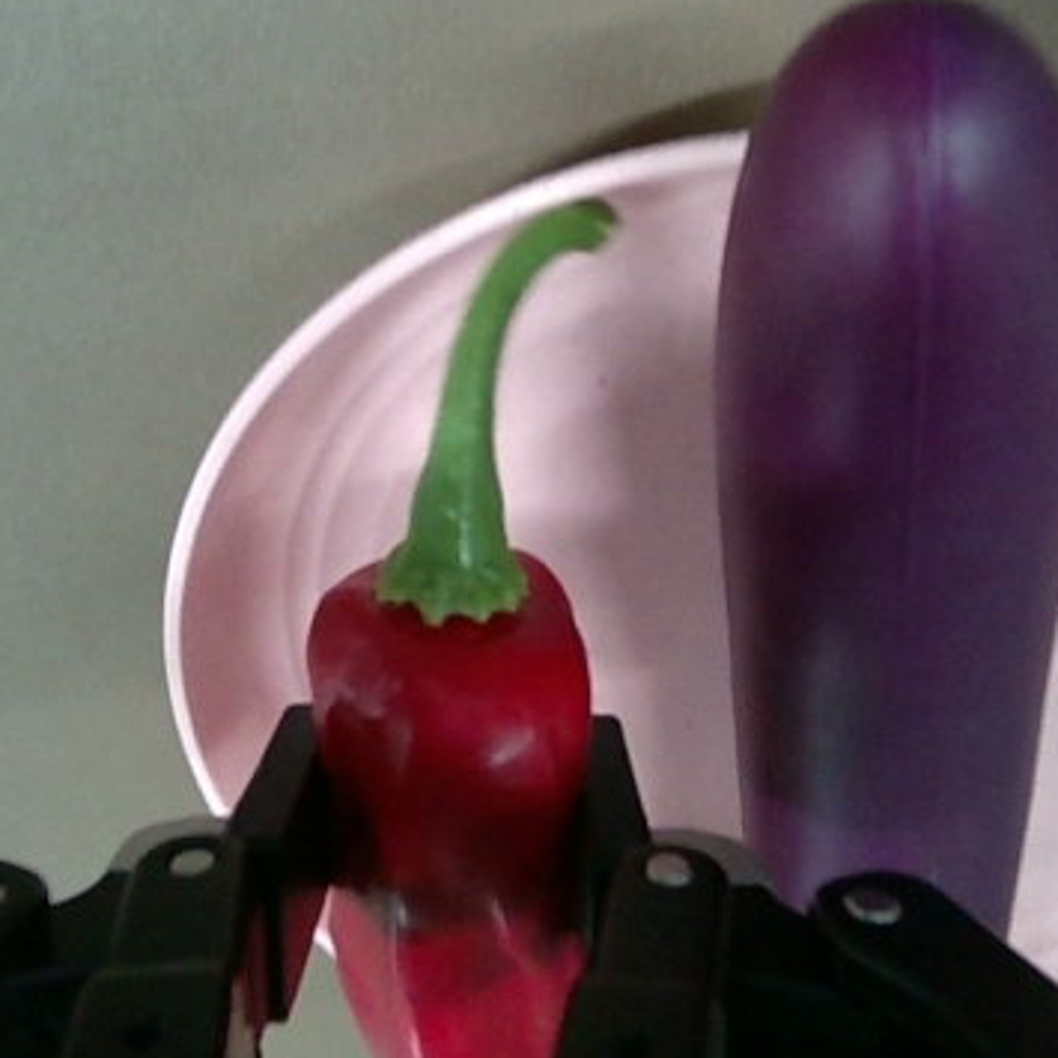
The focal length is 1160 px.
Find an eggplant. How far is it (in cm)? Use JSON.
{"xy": [904, 335], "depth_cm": 10.4}
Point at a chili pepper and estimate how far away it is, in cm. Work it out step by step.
Pixel: (445, 654)
Edges: (308, 635), (582, 647)
Span in the image = sqrt((582 - 308)**2 + (647 - 635)**2) = 274 px
Physical span ~ 3.2 cm
Distance from the camera = focal length * physical span / span in the image = 1160 * 3.2 / 274 = 13.5 cm
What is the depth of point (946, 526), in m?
0.114
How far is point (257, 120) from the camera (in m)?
0.166
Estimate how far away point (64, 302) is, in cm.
18.7
